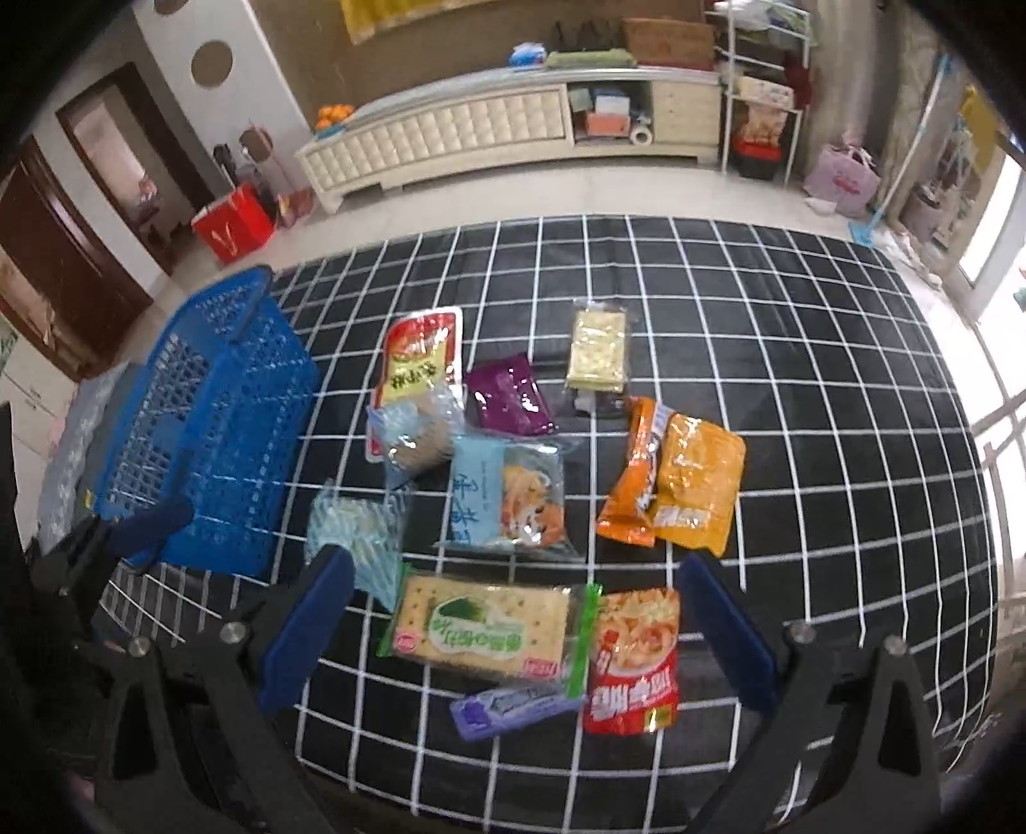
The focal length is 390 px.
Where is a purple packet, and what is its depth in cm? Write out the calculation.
Position in the image: (507, 398)
Endpoints: (477, 411), (539, 391)
Size in the image = sqrt((539 - 477)^2 + (411 - 391)^2) = 65 px
Real size: about 5.0 cm
Depth = focal length * real size / size in the image = 390 * 5.0 / 65 = 30.0 cm
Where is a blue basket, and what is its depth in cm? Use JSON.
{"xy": [215, 415], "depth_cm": 21.8}
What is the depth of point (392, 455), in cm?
28.1
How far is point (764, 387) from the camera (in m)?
0.269
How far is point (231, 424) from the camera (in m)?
0.237
